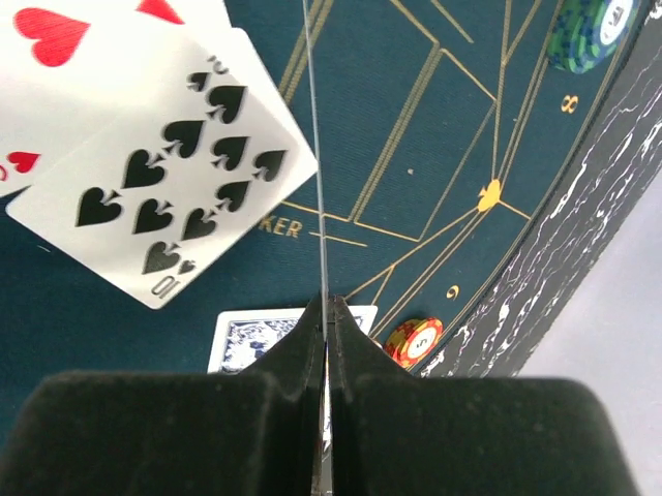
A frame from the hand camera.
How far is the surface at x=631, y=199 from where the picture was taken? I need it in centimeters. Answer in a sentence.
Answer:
From the viewpoint of this photo, the surface at x=631, y=199 is 46.2 centimeters away.
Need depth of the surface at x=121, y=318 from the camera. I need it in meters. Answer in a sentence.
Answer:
Relative to the camera, the surface at x=121, y=318 sits at a depth of 0.154 meters.
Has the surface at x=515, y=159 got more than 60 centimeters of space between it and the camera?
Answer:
No.
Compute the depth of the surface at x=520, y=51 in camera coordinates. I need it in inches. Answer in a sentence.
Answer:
The camera sees the surface at x=520, y=51 at a depth of 8.3 inches.
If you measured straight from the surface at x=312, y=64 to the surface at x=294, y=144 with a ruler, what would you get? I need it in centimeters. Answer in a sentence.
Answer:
The straight-line distance between the surface at x=312, y=64 and the surface at x=294, y=144 is 3.0 centimeters.
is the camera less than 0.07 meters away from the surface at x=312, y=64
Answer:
No.
